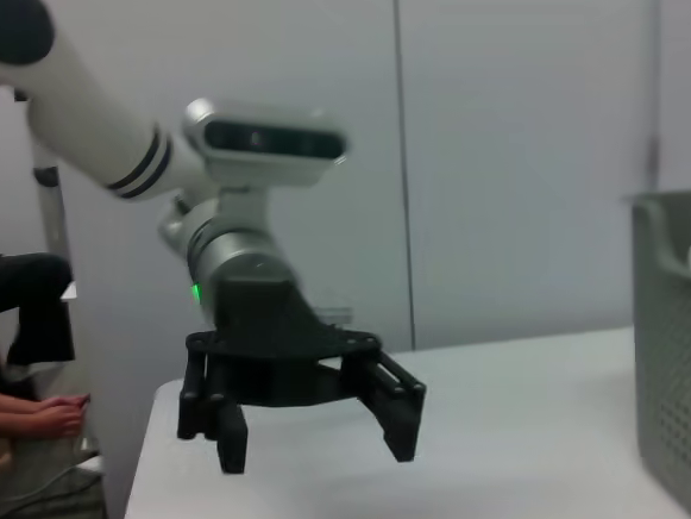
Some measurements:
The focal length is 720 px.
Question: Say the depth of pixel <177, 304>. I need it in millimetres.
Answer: 877

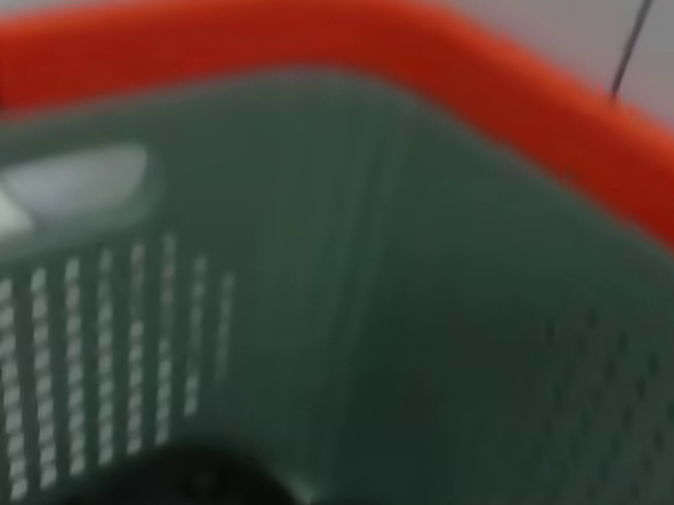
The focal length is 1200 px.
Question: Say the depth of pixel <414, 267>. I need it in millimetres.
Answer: 355

